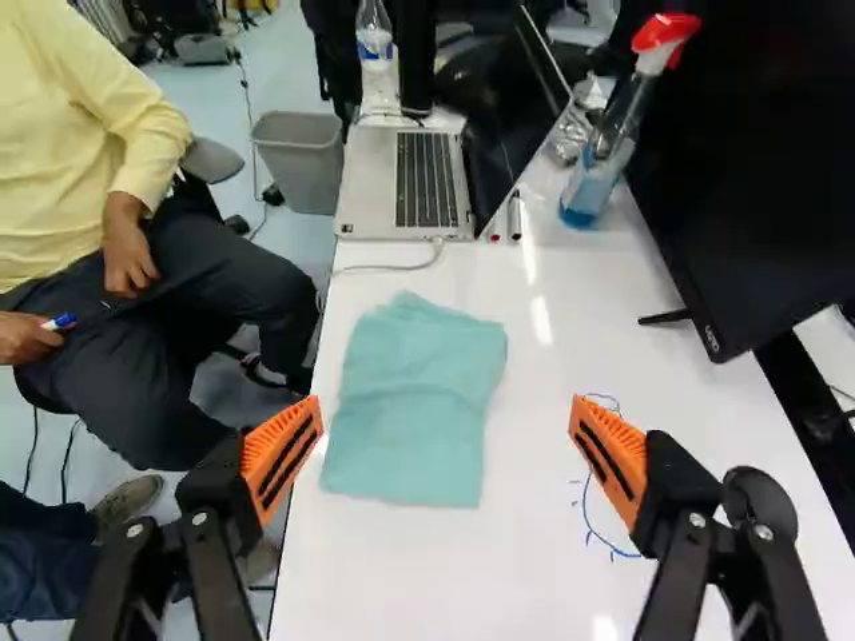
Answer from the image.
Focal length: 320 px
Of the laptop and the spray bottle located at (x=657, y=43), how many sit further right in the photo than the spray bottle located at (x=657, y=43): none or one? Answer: None
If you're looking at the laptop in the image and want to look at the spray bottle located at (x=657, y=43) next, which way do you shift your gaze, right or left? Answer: Right
